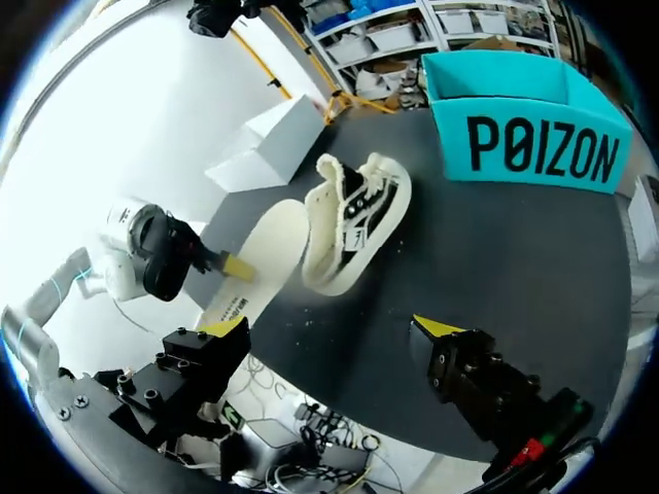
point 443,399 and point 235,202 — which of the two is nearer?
point 443,399

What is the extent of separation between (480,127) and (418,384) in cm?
34.7

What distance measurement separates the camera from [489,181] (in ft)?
0.937

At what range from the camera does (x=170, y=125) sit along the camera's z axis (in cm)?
108.0

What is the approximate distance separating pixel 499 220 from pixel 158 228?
0.494 meters

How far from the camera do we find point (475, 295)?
0.753 ft

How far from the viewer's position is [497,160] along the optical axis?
242 mm

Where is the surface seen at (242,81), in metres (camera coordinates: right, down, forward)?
(-0.774, -1.428, 1.391)

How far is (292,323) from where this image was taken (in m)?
0.346

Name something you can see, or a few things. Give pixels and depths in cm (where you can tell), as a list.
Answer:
- shoe [355,217]: 29.4 cm
- teal shoebox [535,138]

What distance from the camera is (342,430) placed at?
0.693 metres

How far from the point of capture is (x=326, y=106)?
2.051 metres

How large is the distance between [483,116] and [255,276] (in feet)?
1.207

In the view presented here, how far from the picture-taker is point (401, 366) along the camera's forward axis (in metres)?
0.235

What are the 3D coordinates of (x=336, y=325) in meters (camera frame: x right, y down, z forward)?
(0.008, 0.120, 0.308)

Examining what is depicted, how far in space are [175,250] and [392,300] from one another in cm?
30.5

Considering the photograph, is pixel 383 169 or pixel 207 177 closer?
pixel 383 169

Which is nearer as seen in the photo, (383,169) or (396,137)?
(383,169)
